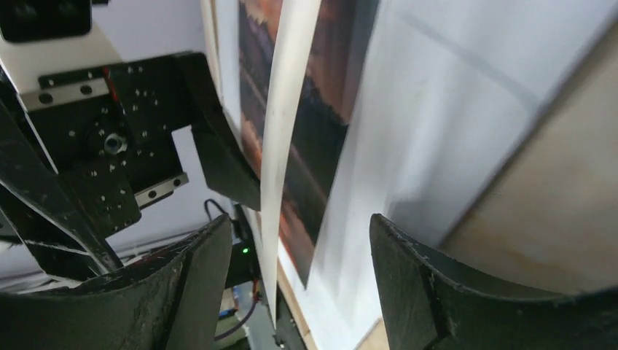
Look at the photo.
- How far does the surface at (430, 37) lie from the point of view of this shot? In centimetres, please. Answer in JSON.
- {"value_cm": 10.6}
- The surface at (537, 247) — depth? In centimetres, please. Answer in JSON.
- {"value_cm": 8.9}
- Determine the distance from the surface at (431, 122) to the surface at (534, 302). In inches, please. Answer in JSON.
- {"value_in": 3.2}
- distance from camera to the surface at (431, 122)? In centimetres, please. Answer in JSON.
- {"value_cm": 11.5}
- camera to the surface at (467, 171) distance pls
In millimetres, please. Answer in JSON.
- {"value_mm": 106}
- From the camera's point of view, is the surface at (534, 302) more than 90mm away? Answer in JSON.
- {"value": false}
